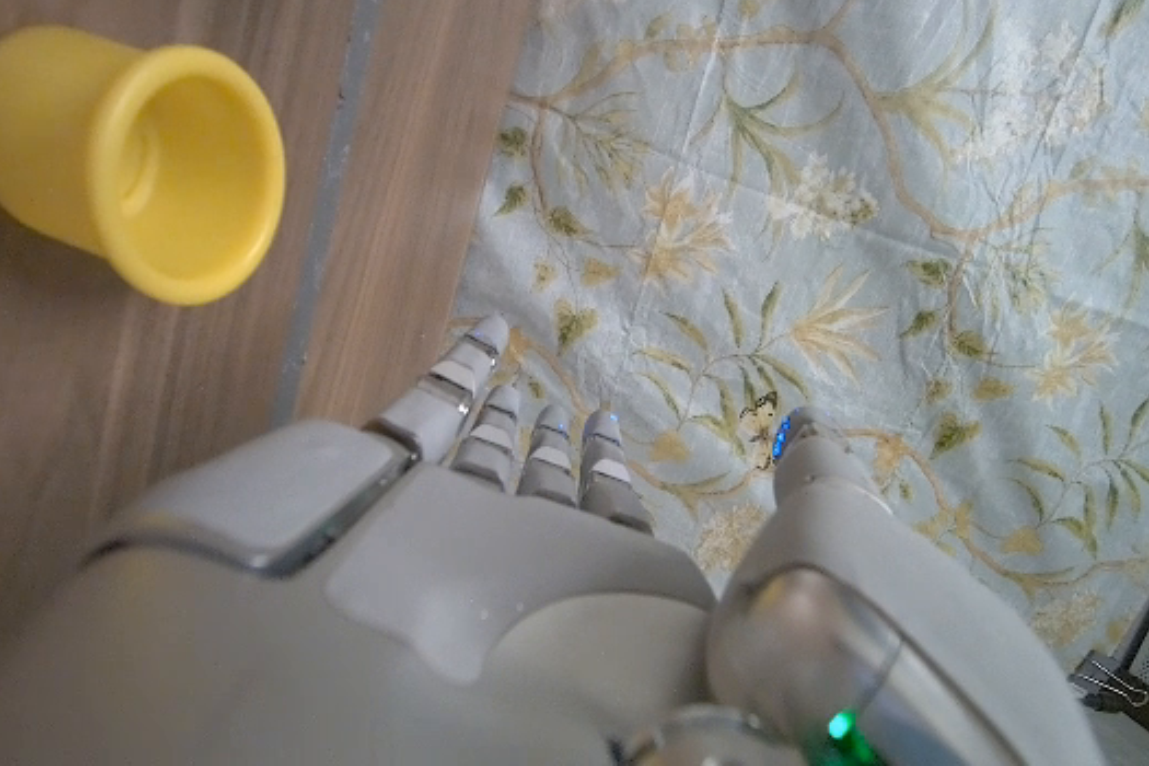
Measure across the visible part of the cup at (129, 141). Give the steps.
Physical size ≈ 4.7 cm
Edge pixels: (71, 243), (185, 46)
Size in the image = √((185 − 71)² + (243 − 46)²) = 228 px
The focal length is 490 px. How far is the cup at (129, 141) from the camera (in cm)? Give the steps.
Distance from the camera = focal length × physical size ÷ size in the image = 490 × 4.7 ÷ 228 = 10.1 cm
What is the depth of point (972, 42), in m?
0.440
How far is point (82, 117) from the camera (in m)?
0.094
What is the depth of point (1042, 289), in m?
0.495
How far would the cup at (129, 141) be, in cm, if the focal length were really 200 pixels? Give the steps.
Distance from the camera = focal length × physical size ÷ size in the image = 200 × 4.7 ÷ 228 = 4.1 cm
